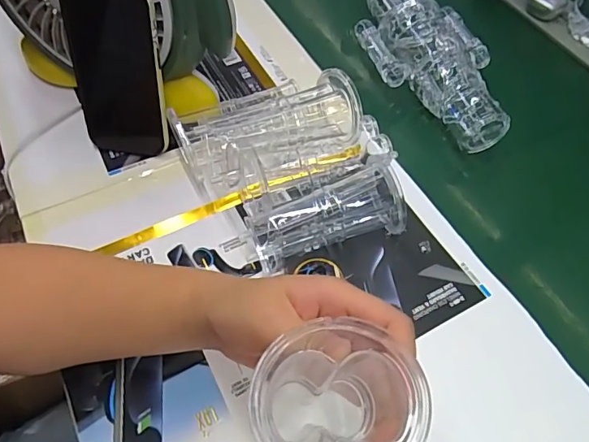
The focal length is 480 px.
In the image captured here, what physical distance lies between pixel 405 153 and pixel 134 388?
0.39m

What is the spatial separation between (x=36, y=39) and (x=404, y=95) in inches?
15.27

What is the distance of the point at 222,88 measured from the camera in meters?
0.54

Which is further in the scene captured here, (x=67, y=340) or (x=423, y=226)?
(x=423, y=226)

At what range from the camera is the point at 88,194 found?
0.45 metres

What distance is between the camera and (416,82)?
49.9cm

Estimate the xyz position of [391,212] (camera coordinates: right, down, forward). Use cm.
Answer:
(8.2, -0.7, 40.1)

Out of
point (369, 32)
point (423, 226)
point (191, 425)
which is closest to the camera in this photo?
point (191, 425)

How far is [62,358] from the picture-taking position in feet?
1.07

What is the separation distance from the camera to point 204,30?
444mm

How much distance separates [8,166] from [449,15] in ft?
1.63

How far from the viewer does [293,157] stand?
42.9 centimetres

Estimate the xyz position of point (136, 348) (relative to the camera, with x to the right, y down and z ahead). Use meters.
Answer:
(-0.102, 0.082, 0.314)

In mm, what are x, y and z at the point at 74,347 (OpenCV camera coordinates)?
(-142, 82, 315)

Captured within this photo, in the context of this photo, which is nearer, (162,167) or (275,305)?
(275,305)

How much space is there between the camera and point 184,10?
0.43 metres

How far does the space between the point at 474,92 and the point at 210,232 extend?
0.30 meters

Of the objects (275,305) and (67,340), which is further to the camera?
(67,340)

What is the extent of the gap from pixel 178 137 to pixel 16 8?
8.31 inches

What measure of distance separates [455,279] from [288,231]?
0.14m

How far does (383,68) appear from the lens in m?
0.51

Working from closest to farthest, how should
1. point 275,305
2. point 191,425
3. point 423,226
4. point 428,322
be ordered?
point 275,305 → point 191,425 → point 428,322 → point 423,226

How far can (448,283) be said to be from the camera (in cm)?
39.4
